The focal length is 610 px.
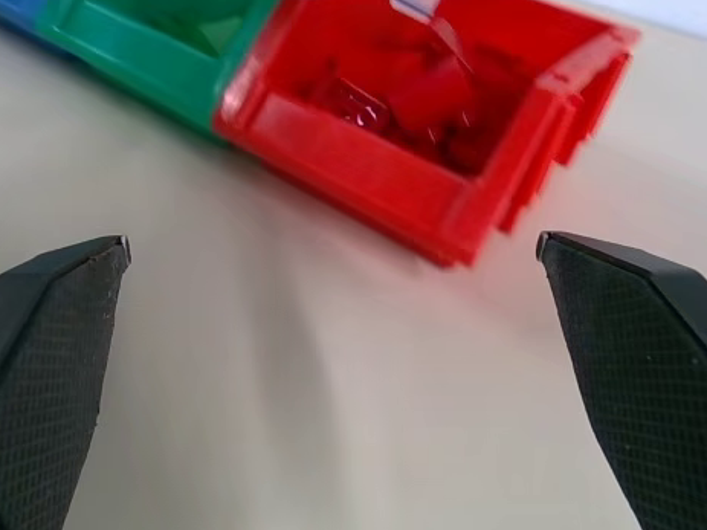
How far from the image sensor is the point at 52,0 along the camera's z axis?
27.6cm

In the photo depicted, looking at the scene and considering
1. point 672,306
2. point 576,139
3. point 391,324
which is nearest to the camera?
point 672,306

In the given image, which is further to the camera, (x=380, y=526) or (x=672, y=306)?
(x=380, y=526)

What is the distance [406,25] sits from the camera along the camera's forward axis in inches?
12.59

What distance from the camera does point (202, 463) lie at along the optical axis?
164mm

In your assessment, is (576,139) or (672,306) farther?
(576,139)

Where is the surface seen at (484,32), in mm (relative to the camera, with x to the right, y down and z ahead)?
(72, -128, 330)

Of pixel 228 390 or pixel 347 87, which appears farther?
pixel 347 87

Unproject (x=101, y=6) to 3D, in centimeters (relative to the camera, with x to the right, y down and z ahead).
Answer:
(-12.2, -12.5, 27.6)

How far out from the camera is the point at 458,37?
33.7 centimetres

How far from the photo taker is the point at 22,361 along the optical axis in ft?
0.206

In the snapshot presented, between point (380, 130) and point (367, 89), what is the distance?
0.050 metres

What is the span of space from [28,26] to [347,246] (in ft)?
0.674

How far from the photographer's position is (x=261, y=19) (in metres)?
0.245

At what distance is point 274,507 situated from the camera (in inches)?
6.25

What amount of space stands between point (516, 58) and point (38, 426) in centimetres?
31.6

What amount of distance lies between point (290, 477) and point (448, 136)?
158mm

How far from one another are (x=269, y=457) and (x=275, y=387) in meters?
0.024

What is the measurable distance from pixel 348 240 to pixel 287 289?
0.042m

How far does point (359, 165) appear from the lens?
22.8 centimetres

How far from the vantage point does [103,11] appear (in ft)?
0.894

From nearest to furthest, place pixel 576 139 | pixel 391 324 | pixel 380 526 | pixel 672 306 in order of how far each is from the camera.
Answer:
1. pixel 672 306
2. pixel 380 526
3. pixel 391 324
4. pixel 576 139

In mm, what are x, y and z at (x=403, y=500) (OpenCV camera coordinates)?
(13, 62, 166)
